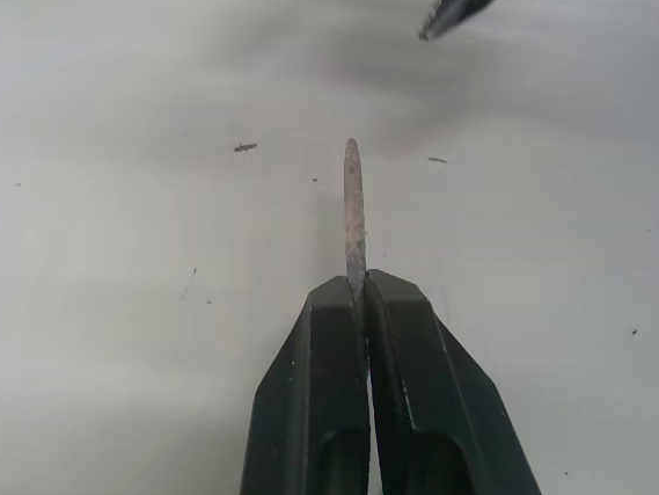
### the depth at pixel x=388, y=456?
[1] 3.5 cm
[2] 6.6 cm
[3] 1.0 cm
[4] 1.9 cm
2

### I'm trying to tell which is farther from the camera, pixel x=227, y=168 or pixel x=167, y=293.
[1] pixel x=227, y=168
[2] pixel x=167, y=293
1

### Estimate the distance between the camera and pixel x=448, y=337.
[1] 11.9 cm
[2] 4.3 cm
[3] 7.2 cm
[4] 19.9 cm
3

### the depth at pixel x=415, y=370?
[1] 11.1 cm
[2] 6.4 cm
[3] 19.2 cm
[4] 3.7 cm
2

### Based on this photo, what's the distance between pixel x=388, y=456 and pixel x=282, y=245?
[1] 17.5 cm
[2] 37.9 cm
[3] 81.8 cm
[4] 8.1 cm
4

